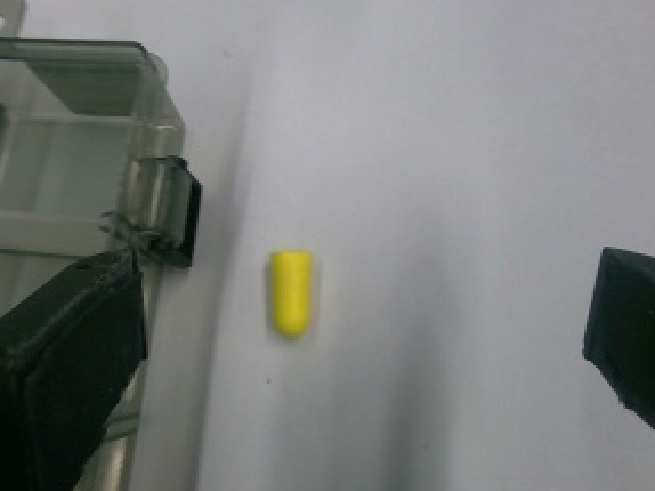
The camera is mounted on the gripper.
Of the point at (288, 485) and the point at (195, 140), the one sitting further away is the point at (195, 140).
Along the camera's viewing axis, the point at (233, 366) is 6in out.
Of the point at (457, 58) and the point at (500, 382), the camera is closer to the point at (500, 382).
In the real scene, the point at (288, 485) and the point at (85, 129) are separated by 5in, point to point.
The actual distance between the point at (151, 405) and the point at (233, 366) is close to 1in.
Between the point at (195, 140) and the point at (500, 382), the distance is 5in.
